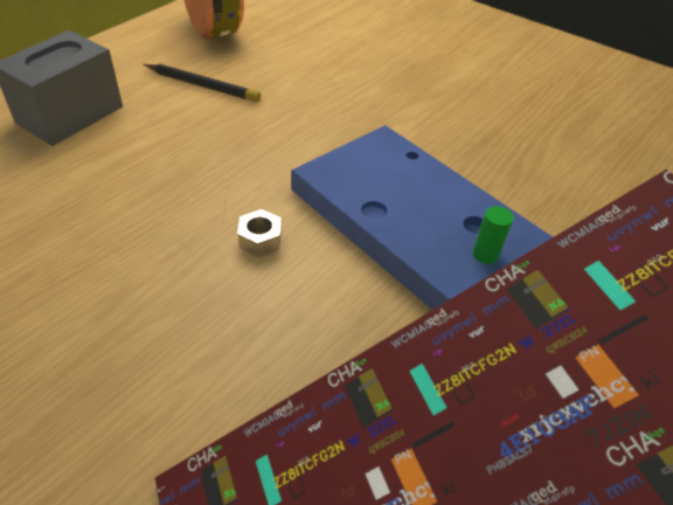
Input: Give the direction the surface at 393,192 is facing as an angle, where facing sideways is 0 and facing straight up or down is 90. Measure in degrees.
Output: about 90°
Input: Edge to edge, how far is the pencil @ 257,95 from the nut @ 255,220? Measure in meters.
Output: about 0.14 m
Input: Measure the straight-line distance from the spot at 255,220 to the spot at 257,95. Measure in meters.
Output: about 0.15 m
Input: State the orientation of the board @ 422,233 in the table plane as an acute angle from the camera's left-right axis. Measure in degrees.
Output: about 50°
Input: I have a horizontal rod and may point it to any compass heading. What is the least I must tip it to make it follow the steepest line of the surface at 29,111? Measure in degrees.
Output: about 90°
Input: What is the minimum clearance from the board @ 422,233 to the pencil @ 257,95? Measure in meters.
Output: about 0.10 m
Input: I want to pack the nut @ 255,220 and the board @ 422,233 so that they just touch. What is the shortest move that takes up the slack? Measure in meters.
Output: about 0.03 m
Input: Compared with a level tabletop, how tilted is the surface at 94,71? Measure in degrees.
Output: about 90°
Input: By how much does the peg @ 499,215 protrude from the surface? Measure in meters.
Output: about 0.03 m
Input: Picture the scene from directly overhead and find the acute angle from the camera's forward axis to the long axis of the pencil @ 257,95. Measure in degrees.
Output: about 70°
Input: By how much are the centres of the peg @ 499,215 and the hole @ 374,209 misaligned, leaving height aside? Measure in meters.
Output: about 0.07 m
